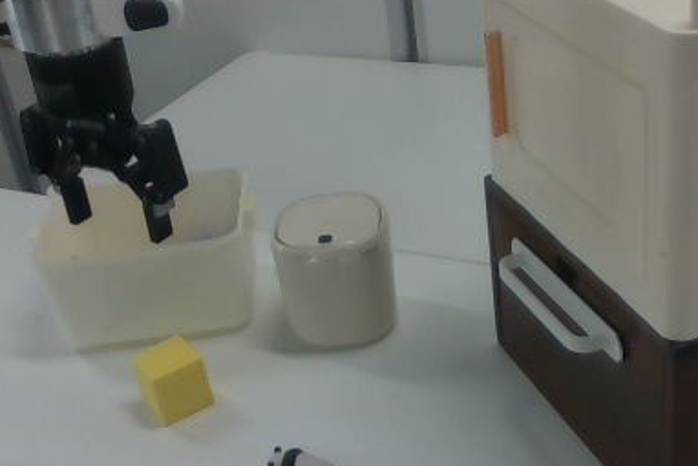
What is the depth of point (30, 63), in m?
0.841
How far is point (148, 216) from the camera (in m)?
0.898
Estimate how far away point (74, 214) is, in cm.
95.2
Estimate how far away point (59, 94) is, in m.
0.839
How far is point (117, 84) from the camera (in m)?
0.853
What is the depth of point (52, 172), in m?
0.932
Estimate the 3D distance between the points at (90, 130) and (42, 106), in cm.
4.1
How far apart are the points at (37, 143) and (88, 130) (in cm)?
6.6
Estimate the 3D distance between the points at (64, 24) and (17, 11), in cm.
3.5
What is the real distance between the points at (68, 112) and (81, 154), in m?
0.060
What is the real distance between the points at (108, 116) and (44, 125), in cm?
8.4
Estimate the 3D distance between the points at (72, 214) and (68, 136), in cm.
8.8
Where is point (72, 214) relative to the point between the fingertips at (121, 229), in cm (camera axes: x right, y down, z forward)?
-4.4, -1.3, 0.8
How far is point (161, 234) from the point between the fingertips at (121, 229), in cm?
5.4
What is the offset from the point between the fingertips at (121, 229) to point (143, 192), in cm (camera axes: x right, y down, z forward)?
3.1, -2.5, -5.8
